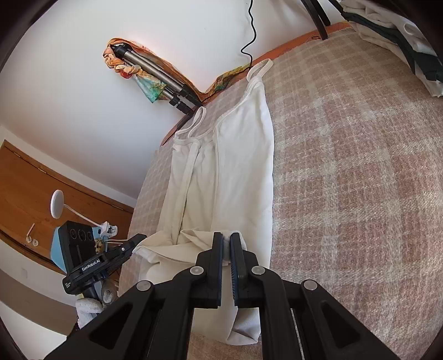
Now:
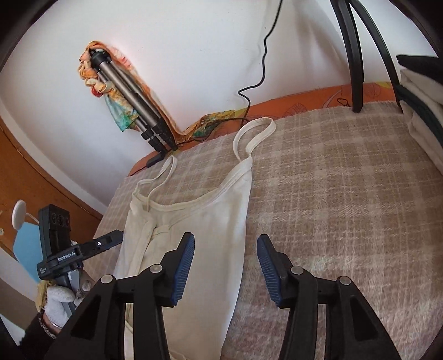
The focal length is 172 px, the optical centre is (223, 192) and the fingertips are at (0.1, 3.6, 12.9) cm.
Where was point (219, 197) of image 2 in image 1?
[244, 98]
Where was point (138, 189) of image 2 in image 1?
[177, 137]
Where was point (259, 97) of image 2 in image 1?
[258, 52]
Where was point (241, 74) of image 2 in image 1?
[239, 38]
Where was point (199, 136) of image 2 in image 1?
[219, 89]
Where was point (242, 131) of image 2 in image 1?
[250, 71]
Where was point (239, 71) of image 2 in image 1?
[237, 37]
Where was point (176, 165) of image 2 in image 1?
[206, 111]
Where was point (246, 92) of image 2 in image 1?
[246, 49]
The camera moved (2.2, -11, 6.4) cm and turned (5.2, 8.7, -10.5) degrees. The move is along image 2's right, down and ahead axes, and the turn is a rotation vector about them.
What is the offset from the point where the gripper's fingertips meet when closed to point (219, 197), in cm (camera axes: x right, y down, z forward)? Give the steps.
Same point in image 1: (244, 98)
Lens distortion: too large to triangulate
Depth ≈ 16.0 cm
Right of the camera = (x - centre x) × depth / focal length = (219 - 223) × 16.0 / 172 = -0.4 cm
Down from the camera = (y - centre y) × depth / focal length = (197 - 192) × 16.0 / 172 = 0.5 cm
Offset = (right, down, depth) - fingertips = (-0.4, 0.5, 16.0) - (0.1, 3.6, 12.9) = (-0.5, -3.1, 3.1) cm
If I closed now, would that point be between the fingertips? no
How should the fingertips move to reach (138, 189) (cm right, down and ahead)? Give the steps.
Same point in image 1: (177, 137)
Lens distortion: too large to triangulate
Depth ≈ 29.7 cm
Right of the camera ≈ -16.1 cm
Down from the camera ≈ -0.5 cm
Offset = (right, down, depth) - fingertips = (-16.1, -0.5, 29.7) - (0.1, 3.6, 12.9) = (-16.2, -4.1, 16.8) cm
If I closed now, would that point be between the fingertips? no
